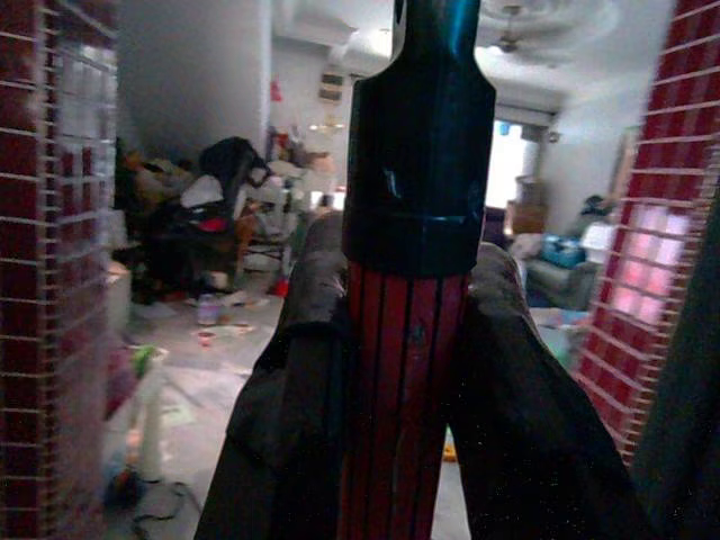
point (98, 207) camera range (centimeters):
65
point (397, 471) camera range (centimeters):
8
point (372, 357) camera range (centimeters):
7
point (424, 100) camera range (centimeters):
6
point (510, 378) camera range (centimeters):
6
point (41, 137) camera range (centimeters):
51
